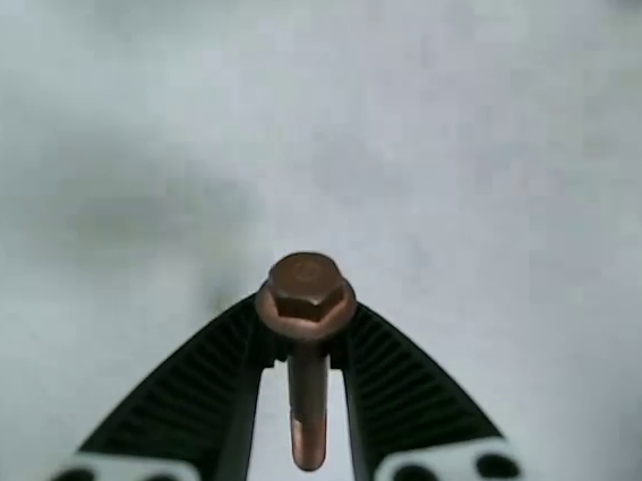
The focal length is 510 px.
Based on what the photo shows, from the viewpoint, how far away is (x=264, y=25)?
0.110 metres

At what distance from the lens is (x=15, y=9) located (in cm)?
10.6

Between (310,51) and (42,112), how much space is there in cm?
6.4

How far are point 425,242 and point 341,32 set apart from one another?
63mm

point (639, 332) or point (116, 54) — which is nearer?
point (116, 54)

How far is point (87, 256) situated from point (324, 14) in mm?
93

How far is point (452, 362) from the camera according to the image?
0.574ft

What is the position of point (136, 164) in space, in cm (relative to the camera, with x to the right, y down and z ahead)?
(-4.6, -1.9, 12.9)

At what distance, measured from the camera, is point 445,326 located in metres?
0.165

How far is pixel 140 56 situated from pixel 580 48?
98 mm

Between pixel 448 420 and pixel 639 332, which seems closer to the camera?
pixel 448 420

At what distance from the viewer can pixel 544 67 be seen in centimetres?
11.7

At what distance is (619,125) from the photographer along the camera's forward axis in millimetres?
126

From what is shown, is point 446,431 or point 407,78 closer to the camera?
point 446,431

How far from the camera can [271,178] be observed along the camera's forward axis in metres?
0.132

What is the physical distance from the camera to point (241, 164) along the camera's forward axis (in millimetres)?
130

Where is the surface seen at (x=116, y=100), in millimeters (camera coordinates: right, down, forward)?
(-47, -33, 119)

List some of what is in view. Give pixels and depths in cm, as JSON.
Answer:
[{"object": "copper bolt", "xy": [305, 380], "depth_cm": 12.3}]
